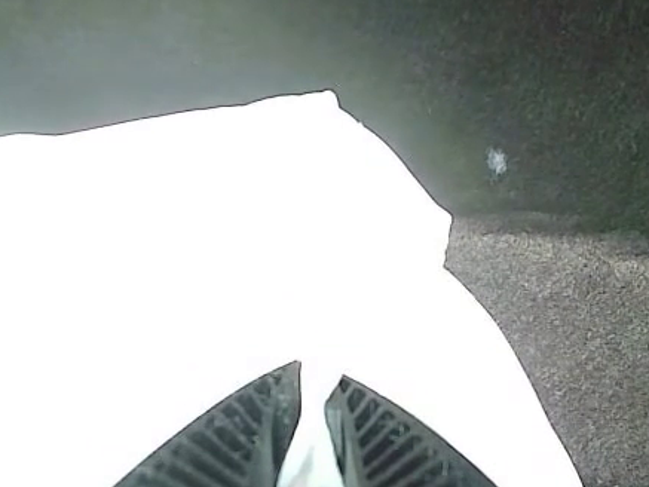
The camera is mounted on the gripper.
Estimate depth: the spot at pixel column 426, row 456. Answer in m. 0.107 m
Estimate depth: the spot at pixel column 559, row 380. Answer in m. 0.210 m
Estimate depth: the spot at pixel column 428, row 80. Answer in m. 0.206 m
Estimate depth: the spot at pixel column 642, row 450. Answer in m. 0.211 m
